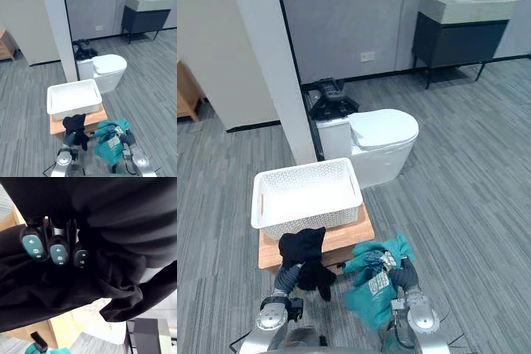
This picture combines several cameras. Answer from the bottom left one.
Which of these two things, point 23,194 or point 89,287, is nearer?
point 23,194

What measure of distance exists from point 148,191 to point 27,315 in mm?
122

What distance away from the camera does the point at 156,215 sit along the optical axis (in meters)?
0.048

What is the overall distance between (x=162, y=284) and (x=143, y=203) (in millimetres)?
70

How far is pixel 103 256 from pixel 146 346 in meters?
2.614

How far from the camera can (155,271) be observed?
0.249ft

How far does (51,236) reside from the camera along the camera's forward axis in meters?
0.087

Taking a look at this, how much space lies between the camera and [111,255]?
0.237 ft

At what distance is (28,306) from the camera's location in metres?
0.102

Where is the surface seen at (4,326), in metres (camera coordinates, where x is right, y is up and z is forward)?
(-0.078, -0.056, 0.100)

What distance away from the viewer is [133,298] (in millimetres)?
84

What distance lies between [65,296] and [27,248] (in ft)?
0.161

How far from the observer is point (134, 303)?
0.085m

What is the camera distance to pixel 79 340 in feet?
3.118

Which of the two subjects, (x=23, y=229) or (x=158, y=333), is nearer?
(x=23, y=229)

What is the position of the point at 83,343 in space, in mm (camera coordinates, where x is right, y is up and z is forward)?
(-42, -710, 987)

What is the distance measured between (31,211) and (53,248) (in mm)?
26

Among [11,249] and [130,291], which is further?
[11,249]

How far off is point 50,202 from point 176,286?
0.107m

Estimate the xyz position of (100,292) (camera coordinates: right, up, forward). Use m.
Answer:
(0.008, -0.019, 0.080)

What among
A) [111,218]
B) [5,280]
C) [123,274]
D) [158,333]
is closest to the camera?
[111,218]

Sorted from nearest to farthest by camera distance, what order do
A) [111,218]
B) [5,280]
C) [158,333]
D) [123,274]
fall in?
[111,218]
[123,274]
[5,280]
[158,333]

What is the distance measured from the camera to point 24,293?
9.9cm
